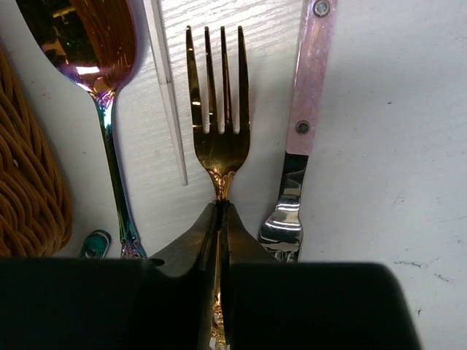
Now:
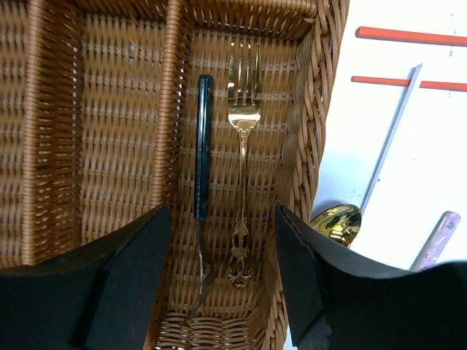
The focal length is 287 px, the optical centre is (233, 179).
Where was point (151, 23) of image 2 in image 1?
out of view
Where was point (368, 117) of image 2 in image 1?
out of view
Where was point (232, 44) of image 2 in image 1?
out of view
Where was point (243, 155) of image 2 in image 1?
out of view
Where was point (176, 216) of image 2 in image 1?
out of view
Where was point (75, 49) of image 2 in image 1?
out of view
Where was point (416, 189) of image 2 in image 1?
out of view
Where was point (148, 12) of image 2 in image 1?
out of view
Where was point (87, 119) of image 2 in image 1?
out of view
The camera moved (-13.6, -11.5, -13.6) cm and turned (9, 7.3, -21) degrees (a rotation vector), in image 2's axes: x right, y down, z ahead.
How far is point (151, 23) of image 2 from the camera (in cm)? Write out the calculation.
In image 1: out of view, so can't triangulate
Depth by eye ≈ 22.3 cm
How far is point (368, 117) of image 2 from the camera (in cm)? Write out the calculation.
In image 1: out of view, so can't triangulate
Depth by eye ≈ 24.2 cm
